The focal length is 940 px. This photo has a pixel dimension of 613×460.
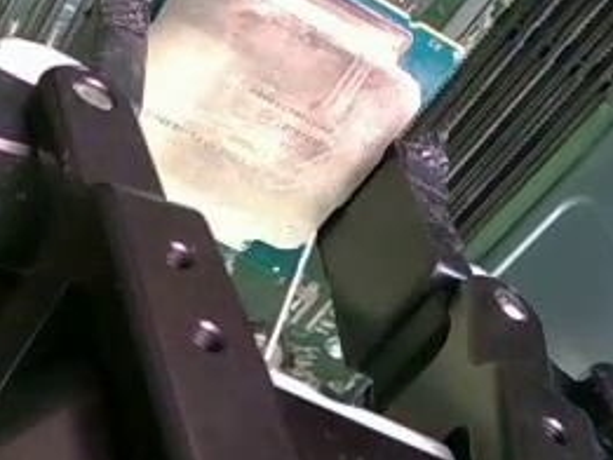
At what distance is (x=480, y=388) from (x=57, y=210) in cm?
4.9

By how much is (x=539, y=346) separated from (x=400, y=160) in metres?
0.039

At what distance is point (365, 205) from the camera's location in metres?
0.151

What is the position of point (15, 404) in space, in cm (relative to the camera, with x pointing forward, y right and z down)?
(7.1, -2.3, 1.4)

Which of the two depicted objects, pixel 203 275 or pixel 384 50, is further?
pixel 384 50

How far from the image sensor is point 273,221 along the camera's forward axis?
15.5 centimetres

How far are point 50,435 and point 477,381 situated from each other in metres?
0.053

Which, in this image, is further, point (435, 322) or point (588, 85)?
point (588, 85)

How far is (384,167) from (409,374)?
3.7cm

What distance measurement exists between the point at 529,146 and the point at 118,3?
0.158 meters

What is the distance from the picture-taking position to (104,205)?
87 mm

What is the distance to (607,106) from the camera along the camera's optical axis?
0.849ft

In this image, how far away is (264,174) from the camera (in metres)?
0.149

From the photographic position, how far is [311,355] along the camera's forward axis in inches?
12.25

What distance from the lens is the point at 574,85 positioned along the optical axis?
0.253 m

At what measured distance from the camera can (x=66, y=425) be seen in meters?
0.071

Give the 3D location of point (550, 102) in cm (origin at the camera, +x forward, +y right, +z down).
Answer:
(25.3, 6.3, -3.4)

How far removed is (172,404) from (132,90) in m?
0.060

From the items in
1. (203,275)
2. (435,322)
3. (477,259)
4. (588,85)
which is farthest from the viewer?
(477,259)

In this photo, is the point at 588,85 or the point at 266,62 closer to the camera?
the point at 266,62

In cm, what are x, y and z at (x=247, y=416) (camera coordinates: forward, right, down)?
(7.3, -0.5, 1.4)

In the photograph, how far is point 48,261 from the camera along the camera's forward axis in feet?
0.304

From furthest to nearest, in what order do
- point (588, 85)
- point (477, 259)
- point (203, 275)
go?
point (477, 259) > point (588, 85) > point (203, 275)
